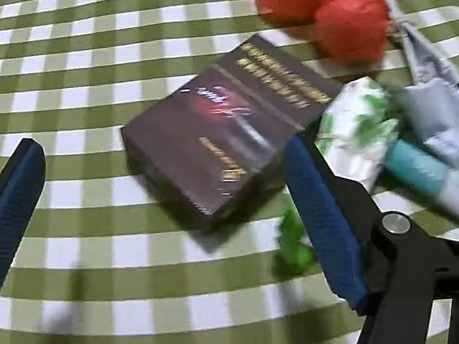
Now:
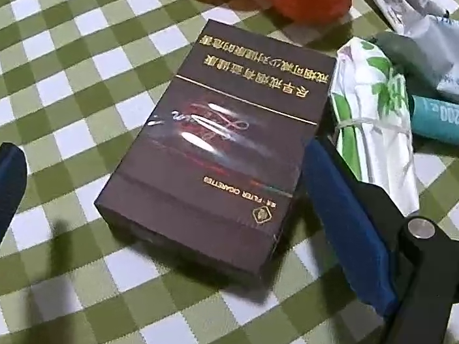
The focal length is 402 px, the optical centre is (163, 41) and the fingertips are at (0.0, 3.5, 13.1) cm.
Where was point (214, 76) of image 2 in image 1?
[240, 73]
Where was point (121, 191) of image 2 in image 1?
[141, 129]
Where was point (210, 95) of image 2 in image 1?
[230, 85]
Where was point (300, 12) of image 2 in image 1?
[336, 49]
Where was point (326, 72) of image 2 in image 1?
[330, 95]
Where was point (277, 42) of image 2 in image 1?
[305, 66]
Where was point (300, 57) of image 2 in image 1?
[316, 81]
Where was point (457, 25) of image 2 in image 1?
out of view
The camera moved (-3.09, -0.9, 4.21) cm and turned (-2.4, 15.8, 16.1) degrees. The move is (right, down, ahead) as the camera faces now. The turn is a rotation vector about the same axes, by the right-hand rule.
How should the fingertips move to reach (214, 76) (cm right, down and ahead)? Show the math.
Same point in image 1: (240, 73)
Lens distortion: small
Without the rotation = (240, 73) rotated by (2.4, -15.8, -16.1) degrees = (133, 49)
Parallax in x = 133 - 214 = -81 px
Pixels from centre = 133 - 163 = -30 px
Depth = (focal length · move right - pixels from centre · move ahead) / parallax = (402 · (-3.09) - (-30) · 4.21) / (-81) = (-1242.18 - (-126.3)) / (-81) = -1115.88 / (-81) = 13.8 cm
Right of the camera = (x - centre x) · depth / focal length = (214 - 163) · 13.8 / 402 = 1.8 cm
Down from the camera = (y - centre y) · depth / focal length = (76 - 41) · 13.8 / 402 = 1.2 cm
From the fingertips = (right, down, depth) - fingertips = (1.8, 1.2, 13.8) - (0.0, 3.5, 13.1) = (1.8, -2.3, 0.7) cm
If I closed now, would that point be between the fingertips? no
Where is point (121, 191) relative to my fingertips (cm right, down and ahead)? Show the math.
Same point in image 1: (141, 129)
Lens distortion: small
Without the rotation = (141, 129) rotated by (2.4, -15.8, -16.1) degrees = (52, 134)
Parallax in x = 52 - 121 = -69 px
Pixels from centre = 52 - 163 = -111 px
Depth = (focal length · move right - pixels from centre · move ahead) / parallax = (402 · (-3.09) - (-111) · 4.21) / (-69) = (-1242.18 - (-467.31)) / (-69) = -774.87 / (-69) = 11.2 cm
Right of the camera ≈ -1.2 cm
Down from the camera ≈ 4.4 cm
From the fingertips = (right, down, depth) - fingertips = (-1.2, 4.4, 11.2) - (0.0, 3.5, 13.1) = (-1.2, 0.9, -1.9) cm
If I closed now, would that point be between the fingertips? yes
